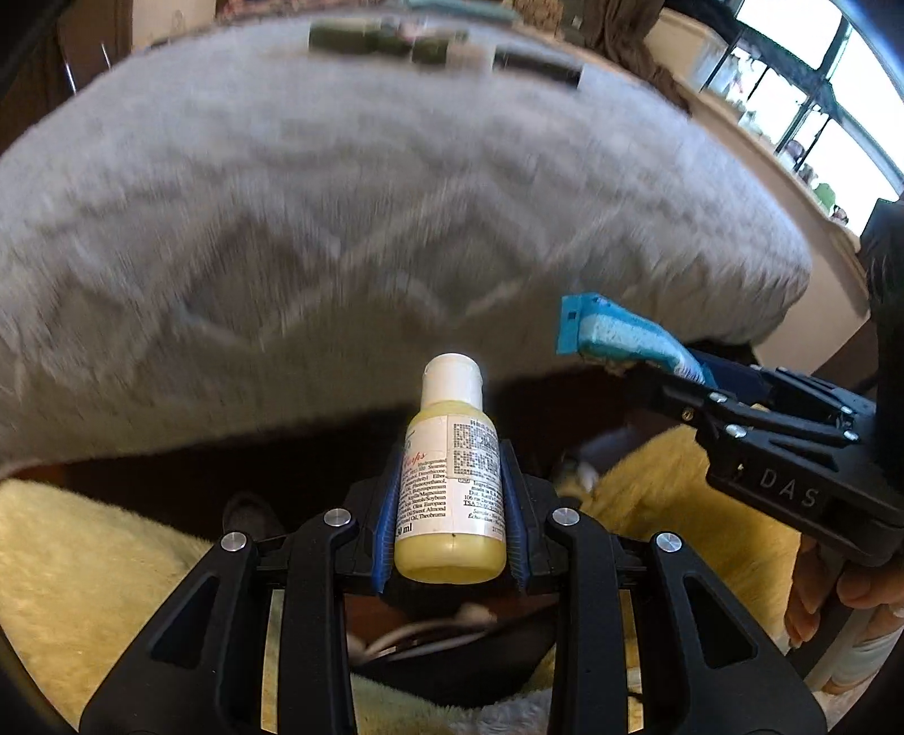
Planning a pinch grasp on the smaller bottle: how wide is it?
[1] 56mm
[2] 28mm
2
how far away is the smaller bottle from the camera in this shot
[1] 132mm
[2] 79mm
2
